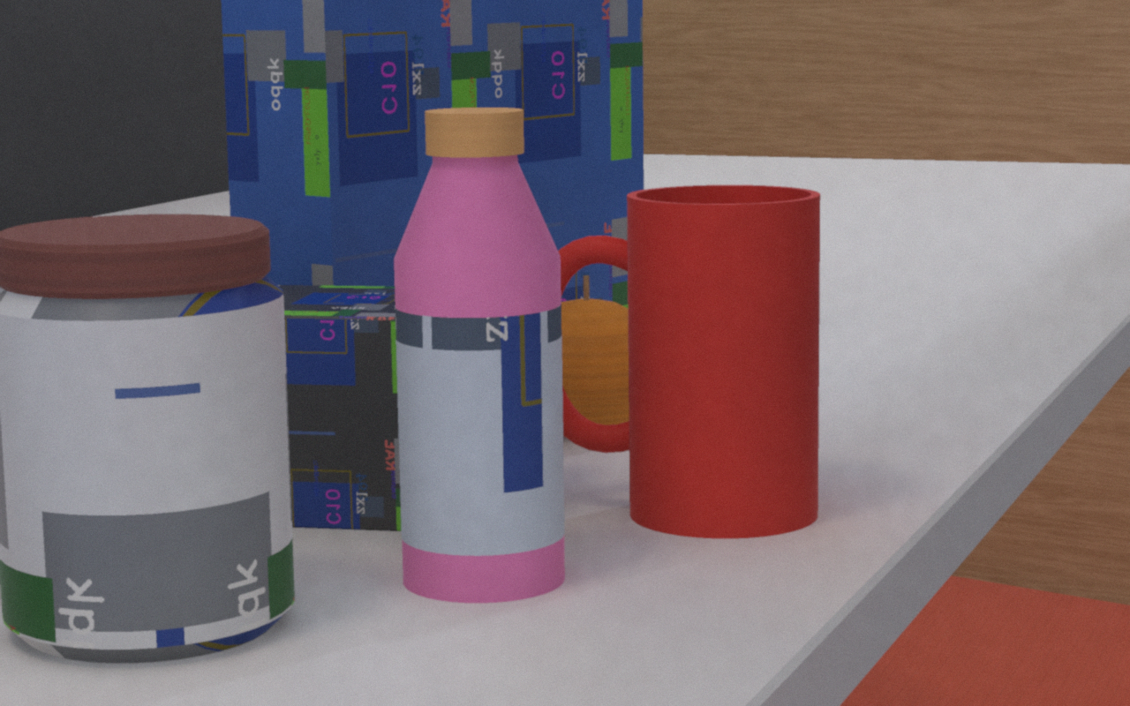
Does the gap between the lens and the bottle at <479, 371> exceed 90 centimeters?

No.

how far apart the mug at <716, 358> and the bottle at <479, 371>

My estimate is 10.5 centimeters.

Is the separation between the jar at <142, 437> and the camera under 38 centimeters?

No.

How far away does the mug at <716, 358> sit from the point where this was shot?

Looks like 71.5 centimeters.

